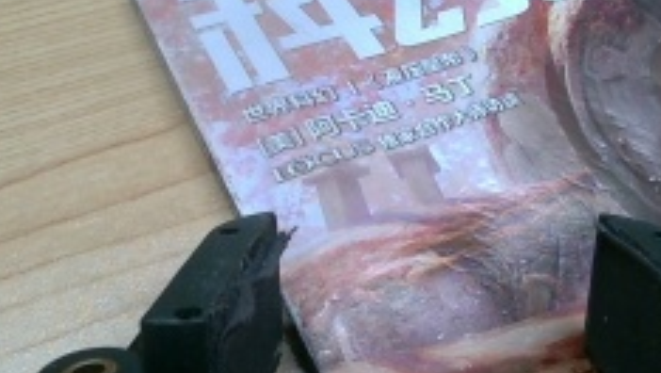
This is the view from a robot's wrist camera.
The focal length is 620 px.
Query: Give me the range from the camera to point (117, 351). No need to be exact.
Result: About 7 cm.
Query: Would you say point (21, 21) or point (634, 233) is farther from the camera?
Result: Point (21, 21).
Query: Does point (411, 137) lie farther from the camera than point (439, 252)?
Result: Yes.
Query: What depth does the camera see point (38, 244) at? No need to be exact.
Result: About 12 cm.
Query: the depth at point (498, 170)? No need to be exact.
Result: About 12 cm.
Query: Length of the straight line joining point (21, 21) and point (439, 252)? No need to be exact.
Result: About 12 cm.
Query: Please compute the straight-line distance between point (498, 170) and point (411, 137). No need to be exact.
Result: About 2 cm.
